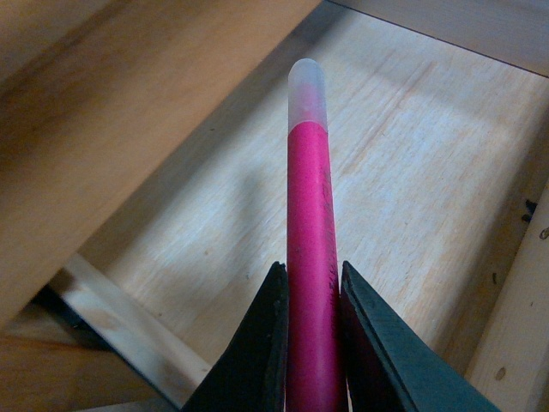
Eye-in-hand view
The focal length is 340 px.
(1) Tell me how far into the scene point (318, 178) sits, measured from the camera. Give it in inches.
Solution: around 4.4 inches
(2) Let me check the distance from point (127, 117) to point (318, 178). Give it in inches.
Solution: around 2.8 inches
(3) Which has more distance from the camera: point (453, 231) or point (127, 117)?
Solution: point (453, 231)
